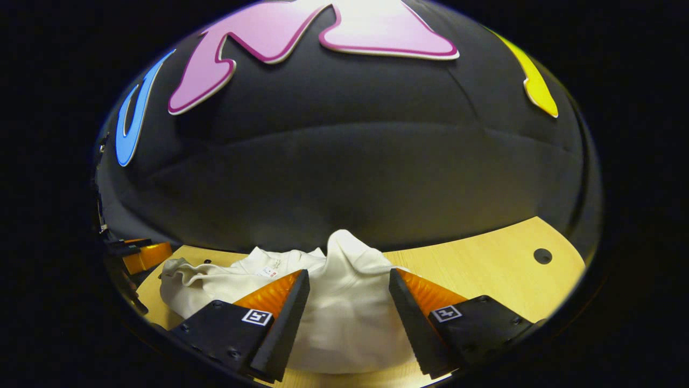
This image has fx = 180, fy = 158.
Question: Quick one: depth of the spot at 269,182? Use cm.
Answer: 20.0 cm

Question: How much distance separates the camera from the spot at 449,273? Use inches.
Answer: 8.3 in

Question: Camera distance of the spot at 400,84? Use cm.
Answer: 12.6 cm

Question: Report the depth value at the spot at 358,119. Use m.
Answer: 0.152 m

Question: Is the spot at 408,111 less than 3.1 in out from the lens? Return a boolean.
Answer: False

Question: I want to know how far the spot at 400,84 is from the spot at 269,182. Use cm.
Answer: 19.3 cm

